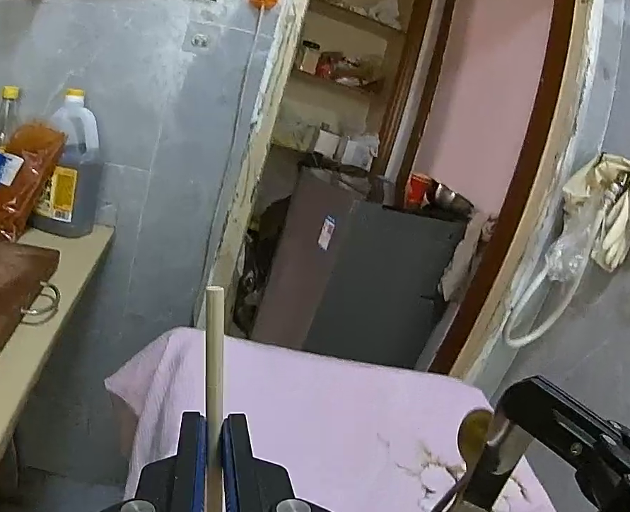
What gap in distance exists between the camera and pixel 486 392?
113.9 cm

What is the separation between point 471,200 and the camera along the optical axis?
1524mm

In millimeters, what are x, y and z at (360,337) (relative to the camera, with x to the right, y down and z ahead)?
(154, 265, 1428)

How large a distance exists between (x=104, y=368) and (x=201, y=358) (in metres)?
0.530

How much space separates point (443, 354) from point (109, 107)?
1058 mm

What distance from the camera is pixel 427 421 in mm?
525

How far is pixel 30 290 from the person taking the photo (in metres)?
0.418

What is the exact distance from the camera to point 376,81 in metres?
2.091

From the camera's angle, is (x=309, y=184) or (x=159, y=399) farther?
(x=309, y=184)

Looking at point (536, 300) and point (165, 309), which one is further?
point (536, 300)

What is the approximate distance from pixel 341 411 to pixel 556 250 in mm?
695

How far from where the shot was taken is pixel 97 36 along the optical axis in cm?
62.8

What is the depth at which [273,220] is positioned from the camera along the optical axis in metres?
1.829

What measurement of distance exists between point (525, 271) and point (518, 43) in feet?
2.967

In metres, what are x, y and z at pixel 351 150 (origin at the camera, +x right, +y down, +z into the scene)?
(0.186, -0.503, 2.047)

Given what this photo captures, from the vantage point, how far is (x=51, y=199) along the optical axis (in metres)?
0.617

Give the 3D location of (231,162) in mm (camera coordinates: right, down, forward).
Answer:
(-148, -175, 783)

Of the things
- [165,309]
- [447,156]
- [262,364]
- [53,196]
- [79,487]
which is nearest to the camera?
[262,364]

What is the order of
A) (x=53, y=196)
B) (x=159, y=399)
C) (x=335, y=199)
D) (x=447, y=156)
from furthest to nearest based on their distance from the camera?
1. (x=447, y=156)
2. (x=335, y=199)
3. (x=53, y=196)
4. (x=159, y=399)

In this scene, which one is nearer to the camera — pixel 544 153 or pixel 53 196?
pixel 53 196

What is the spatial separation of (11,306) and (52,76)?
1.567 ft

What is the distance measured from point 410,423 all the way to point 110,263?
0.617 metres

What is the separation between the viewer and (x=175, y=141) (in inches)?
29.03
